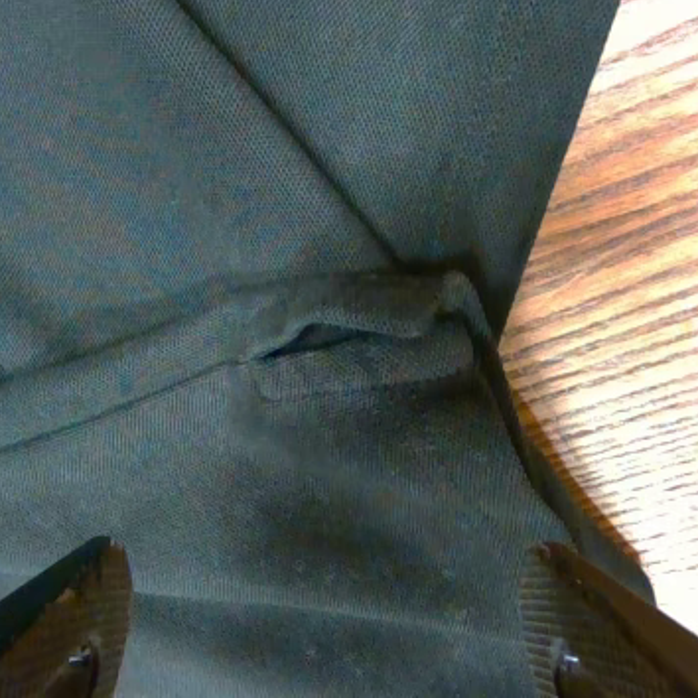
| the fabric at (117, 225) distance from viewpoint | 15.0 cm |
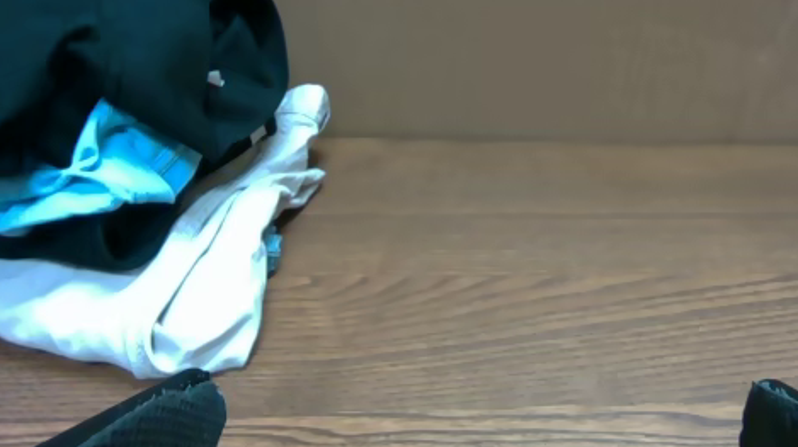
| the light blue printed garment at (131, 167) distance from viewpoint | 31.3 cm |
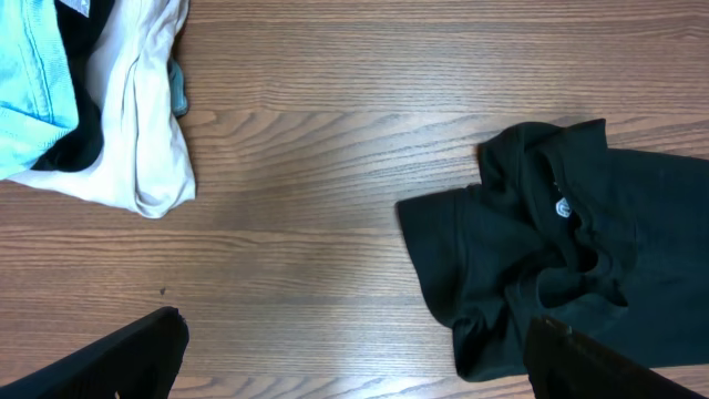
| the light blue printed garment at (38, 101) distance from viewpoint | 24.6 cm |
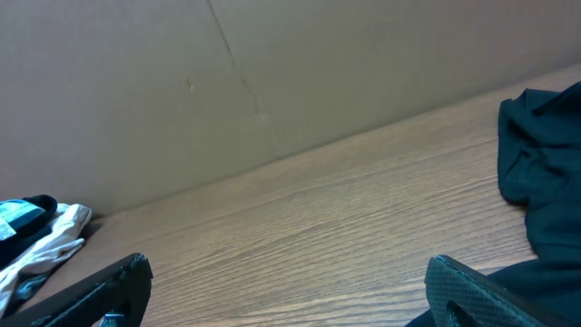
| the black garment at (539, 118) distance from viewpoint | 37.6 cm |
